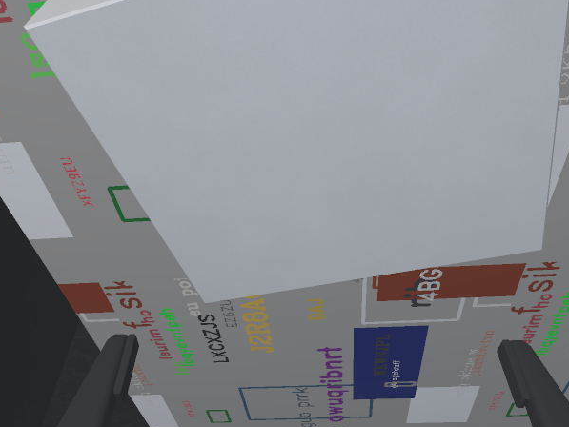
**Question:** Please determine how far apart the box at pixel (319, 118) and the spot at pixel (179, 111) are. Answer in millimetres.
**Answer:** 45mm.

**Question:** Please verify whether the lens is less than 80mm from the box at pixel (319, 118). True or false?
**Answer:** False.

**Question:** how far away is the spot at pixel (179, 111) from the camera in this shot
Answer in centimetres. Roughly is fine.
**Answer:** 16cm.

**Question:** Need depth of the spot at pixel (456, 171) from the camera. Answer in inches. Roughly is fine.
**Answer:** 7in.

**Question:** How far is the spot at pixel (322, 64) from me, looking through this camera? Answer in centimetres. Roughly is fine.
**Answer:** 15cm.

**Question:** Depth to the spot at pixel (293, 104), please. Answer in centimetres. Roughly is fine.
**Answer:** 16cm.

